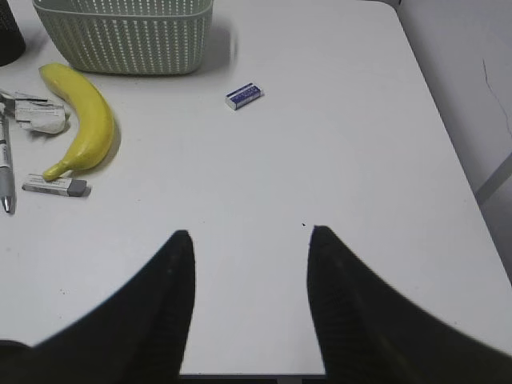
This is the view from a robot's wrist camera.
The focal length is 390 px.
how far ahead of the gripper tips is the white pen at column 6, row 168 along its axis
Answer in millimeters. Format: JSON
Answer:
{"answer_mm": 275}
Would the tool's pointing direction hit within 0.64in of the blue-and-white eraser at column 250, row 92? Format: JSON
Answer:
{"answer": false}
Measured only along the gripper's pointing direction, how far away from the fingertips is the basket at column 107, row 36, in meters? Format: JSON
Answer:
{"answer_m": 0.386}
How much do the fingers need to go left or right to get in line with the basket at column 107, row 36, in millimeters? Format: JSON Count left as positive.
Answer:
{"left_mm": 160}
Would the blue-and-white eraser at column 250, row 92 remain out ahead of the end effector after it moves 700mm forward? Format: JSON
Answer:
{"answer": false}
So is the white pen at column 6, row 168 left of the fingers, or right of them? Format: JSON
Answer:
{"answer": "left"}
